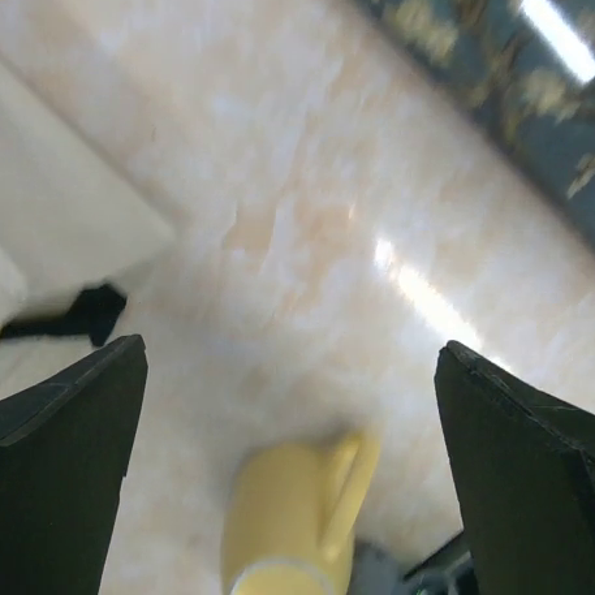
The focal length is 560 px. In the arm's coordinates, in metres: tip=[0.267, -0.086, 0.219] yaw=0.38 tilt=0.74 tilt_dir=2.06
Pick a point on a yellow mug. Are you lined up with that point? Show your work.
Yellow mug: at (301, 487)
Spot straight below the gripper: (318, 269)
Error right in the image ~ -0.007 m
Error up in the image ~ -0.119 m
Image right, in the arm's axes = (cos(yaw), sin(yaw)) = (cos(0.38), sin(0.38)) = (0.929, 0.371)
Image up, in the arm's axes = (-sin(yaw), cos(yaw)) = (-0.371, 0.929)
Move = error right * image right + error up * image up = -0.007 * (0.929, 0.371) + (-0.119) * (-0.371, 0.929) = (0.038, -0.113) m
New position = tip + move = (0.267, -0.086) + (0.038, -0.113) = (0.305, -0.199) m
Length of the move = sqrt(0.038**2 + (-0.113)**2) = 0.119 m
Lined up (within 0.02 m)? 0.119 >= 0.02, so no
